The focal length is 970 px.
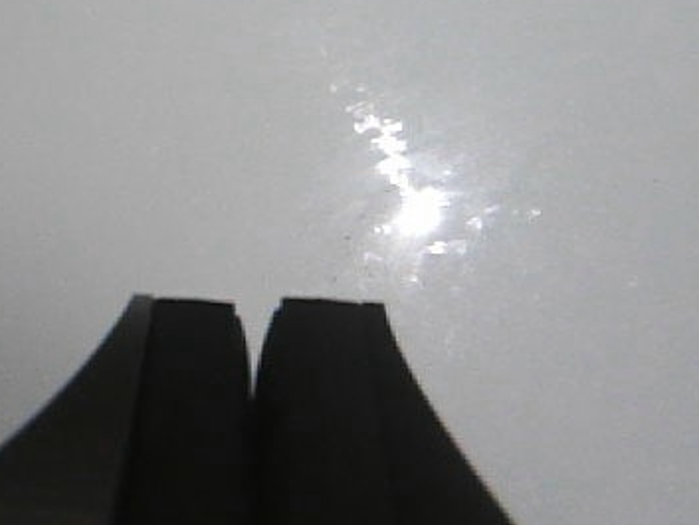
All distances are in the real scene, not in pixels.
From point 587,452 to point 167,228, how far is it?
7.68 inches

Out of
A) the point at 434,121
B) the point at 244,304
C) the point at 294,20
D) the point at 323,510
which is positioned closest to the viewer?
the point at 323,510

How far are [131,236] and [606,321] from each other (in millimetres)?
204

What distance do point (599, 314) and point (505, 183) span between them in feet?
0.227

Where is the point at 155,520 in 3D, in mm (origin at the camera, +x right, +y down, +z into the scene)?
(-16, 21, 80)

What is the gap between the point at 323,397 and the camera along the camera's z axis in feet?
0.318

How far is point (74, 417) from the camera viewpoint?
8.7 centimetres

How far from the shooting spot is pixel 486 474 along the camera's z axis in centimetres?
37.5

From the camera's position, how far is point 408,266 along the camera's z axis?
41.6cm

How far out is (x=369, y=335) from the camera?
0.109 meters

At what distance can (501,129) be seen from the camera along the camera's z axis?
0.446 metres

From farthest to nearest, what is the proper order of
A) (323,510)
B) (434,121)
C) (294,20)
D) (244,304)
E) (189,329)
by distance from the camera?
(294,20) > (434,121) > (244,304) > (189,329) > (323,510)

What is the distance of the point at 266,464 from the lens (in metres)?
0.089

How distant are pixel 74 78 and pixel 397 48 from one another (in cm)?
16.4

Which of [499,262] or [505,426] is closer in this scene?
[505,426]

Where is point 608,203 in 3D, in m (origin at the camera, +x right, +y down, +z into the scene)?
(0.109, -0.026, 0.425)

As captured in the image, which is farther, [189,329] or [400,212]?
[400,212]

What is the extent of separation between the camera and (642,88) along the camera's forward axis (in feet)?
1.483

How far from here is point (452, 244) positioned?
419mm

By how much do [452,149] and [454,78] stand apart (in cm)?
4.2

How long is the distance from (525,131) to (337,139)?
3.34 inches

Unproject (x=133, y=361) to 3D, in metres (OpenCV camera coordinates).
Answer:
(-0.022, 0.010, 0.099)

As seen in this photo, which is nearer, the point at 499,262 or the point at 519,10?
the point at 499,262
